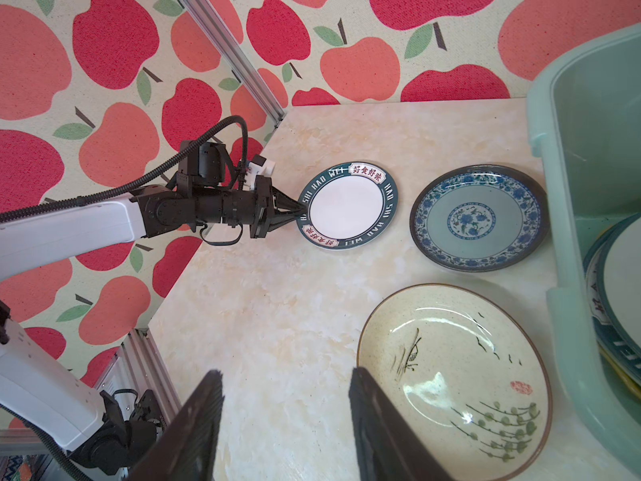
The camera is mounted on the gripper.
Splitting the image down the middle, would the right piece hold less or more of the cream plate at (454, 375) than the left piece? More.
Suppose another picture is butted against this photo's right edge. Is the cream plate at (454, 375) nearer that shared border than the opposite edge? Yes.
